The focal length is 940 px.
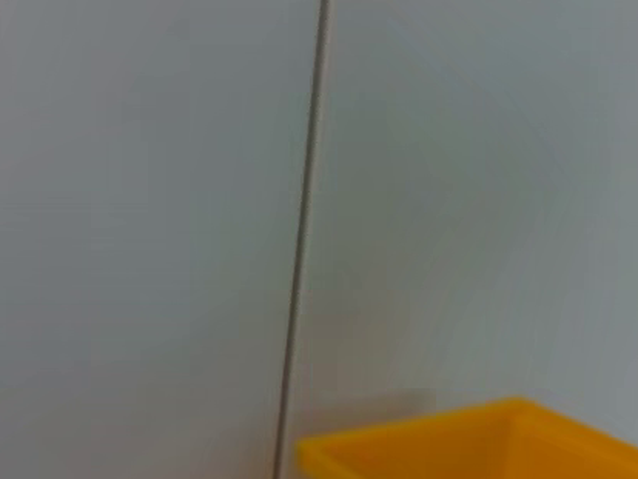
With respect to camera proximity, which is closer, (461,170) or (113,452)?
(113,452)

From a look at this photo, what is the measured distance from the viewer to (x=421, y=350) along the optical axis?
0.476 meters

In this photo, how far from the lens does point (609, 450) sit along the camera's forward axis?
0.409 meters

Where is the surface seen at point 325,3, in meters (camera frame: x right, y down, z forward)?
(0.003, -0.097, 0.389)

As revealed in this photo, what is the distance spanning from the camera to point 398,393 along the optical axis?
1.544 feet

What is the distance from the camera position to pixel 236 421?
0.403 metres

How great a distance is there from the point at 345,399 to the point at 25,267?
0.181 meters

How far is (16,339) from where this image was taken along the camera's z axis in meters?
0.328

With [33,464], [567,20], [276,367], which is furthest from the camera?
[567,20]

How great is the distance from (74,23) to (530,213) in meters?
0.283

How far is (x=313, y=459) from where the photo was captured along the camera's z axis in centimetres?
36.5

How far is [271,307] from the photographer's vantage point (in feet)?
1.321

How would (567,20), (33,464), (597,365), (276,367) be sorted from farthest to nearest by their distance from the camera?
(597,365) > (567,20) > (276,367) > (33,464)

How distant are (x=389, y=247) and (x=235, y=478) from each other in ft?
0.420

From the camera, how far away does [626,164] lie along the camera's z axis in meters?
0.565

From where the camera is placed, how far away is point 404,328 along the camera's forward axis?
464 millimetres

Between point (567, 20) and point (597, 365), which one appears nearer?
point (567, 20)

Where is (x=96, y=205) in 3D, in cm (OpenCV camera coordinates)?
(-8.1, -1.2, 33.7)

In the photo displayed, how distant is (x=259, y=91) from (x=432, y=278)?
14.7 cm

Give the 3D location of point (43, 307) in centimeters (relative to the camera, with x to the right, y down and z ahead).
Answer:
(-9.8, 2.4, 33.2)

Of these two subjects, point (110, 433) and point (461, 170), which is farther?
point (461, 170)

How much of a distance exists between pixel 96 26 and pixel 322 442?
7.13 inches
